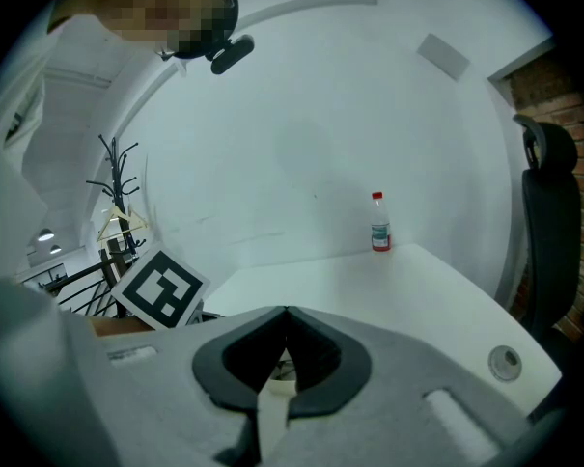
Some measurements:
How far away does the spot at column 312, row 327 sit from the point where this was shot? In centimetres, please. 7.4 cm.
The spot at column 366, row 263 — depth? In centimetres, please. 47.3 cm.
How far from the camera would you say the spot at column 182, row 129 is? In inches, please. 23.4 in.
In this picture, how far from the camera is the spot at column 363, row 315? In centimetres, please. 27.3 cm.
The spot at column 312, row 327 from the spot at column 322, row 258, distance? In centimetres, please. 54.9 cm.
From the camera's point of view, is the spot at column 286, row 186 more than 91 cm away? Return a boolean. False
